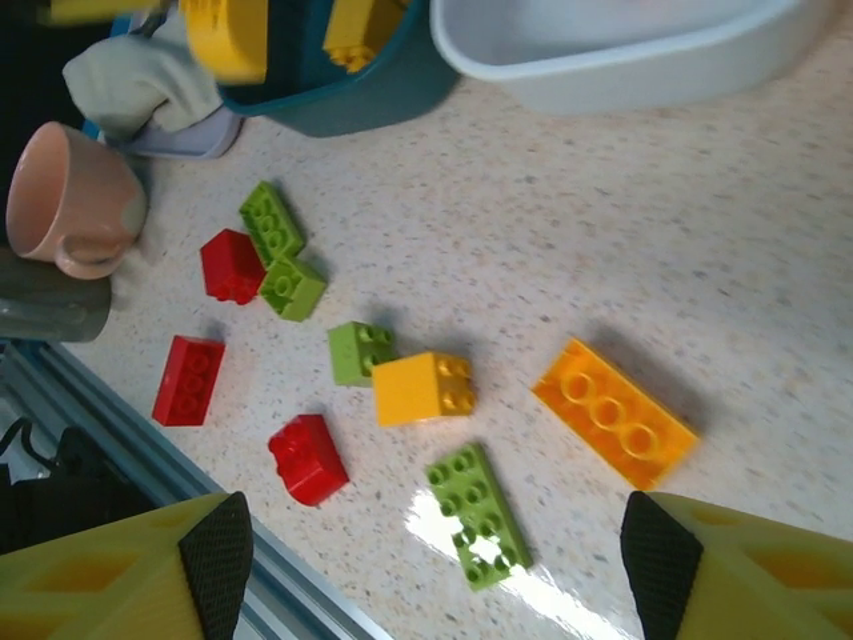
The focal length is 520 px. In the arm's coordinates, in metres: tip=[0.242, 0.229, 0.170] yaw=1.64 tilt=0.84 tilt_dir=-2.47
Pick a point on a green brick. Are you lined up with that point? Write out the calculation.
Green brick: pixel (489, 546)
Where the gripper would land if lowered vertically: (622, 470)
Gap right in the picture ≈ -0.067 m
Gap up in the picture ≈ -0.037 m
Picture right, in the arm's axes = (cos(yaw), sin(yaw)) = (cos(1.64), sin(1.64)) = (-0.069, 0.998)
Picture up, in the arm's axes = (-sin(yaw), cos(yaw)) = (-0.998, -0.069)
Move = gap right × picture right + gap up × picture up = -0.067 × (-0.069, 0.998) + (-0.037) × (-0.998, -0.069) = (0.042, -0.064) m
Target = tip + move = (0.242, 0.229) + (0.042, -0.064) = (0.284, 0.165) m
Length of the move = √(0.042² + (-0.064)²) = 0.077 m
Lined up (within 0.02 m)? 0.077 ≥ 0.02, so no
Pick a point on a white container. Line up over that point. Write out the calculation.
White container: pixel (727, 43)
Where the gripper would land if lowered vertically: (622, 470)
Gap right in the picture ≈ 0.055 m
Gap up in the picture ≈ 0.141 m
Picture right, in the arm's axes = (cos(yaw), sin(yaw)) = (cos(1.64), sin(1.64)) = (-0.069, 0.998)
Picture up, in the arm's axes = (-sin(yaw), cos(yaw)) = (-0.998, -0.069)
Move = gap right × picture right + gap up × picture up = 0.055 × (-0.069, 0.998) + 0.141 × (-0.998, -0.069) = (-0.145, 0.045) m
Target = tip + move = (0.242, 0.229) + (-0.145, 0.045) = (0.097, 0.274) m
Length of the move = √((-0.145)² + 0.045²) = 0.152 m
Lined up before moving (within 0.02 m)? 0.152 ≥ 0.02, so no
